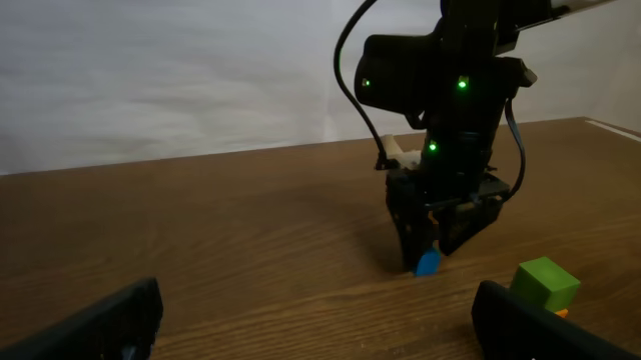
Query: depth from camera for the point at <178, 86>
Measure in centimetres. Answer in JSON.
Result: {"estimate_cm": 55.3}
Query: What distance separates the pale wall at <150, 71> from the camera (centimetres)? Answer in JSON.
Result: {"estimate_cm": 52.9}
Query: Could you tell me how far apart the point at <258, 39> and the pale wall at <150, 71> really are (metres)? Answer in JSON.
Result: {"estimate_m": 0.187}
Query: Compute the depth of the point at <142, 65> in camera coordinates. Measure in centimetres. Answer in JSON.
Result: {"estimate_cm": 52.1}
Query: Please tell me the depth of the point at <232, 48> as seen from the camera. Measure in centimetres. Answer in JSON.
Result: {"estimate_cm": 55.2}
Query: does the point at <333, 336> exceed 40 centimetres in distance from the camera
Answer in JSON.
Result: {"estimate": false}
